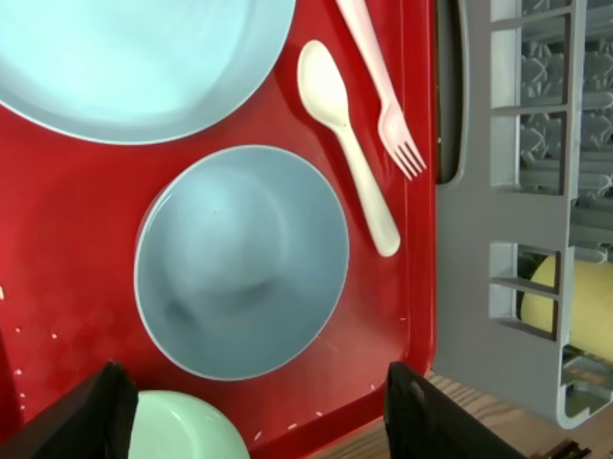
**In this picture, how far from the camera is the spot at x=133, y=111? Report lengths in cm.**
I'd estimate 22.0 centimeters.

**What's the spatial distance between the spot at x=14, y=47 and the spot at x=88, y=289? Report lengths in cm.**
About 11.9 centimeters.

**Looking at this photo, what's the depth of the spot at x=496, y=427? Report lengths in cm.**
Approximately 47.4 centimeters.

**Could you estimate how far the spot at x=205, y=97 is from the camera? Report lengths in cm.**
Around 23.7 centimeters.

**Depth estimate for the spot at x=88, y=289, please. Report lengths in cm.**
Roughly 22.6 centimeters.

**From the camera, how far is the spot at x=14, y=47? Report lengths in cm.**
Close to 18.8 centimeters.

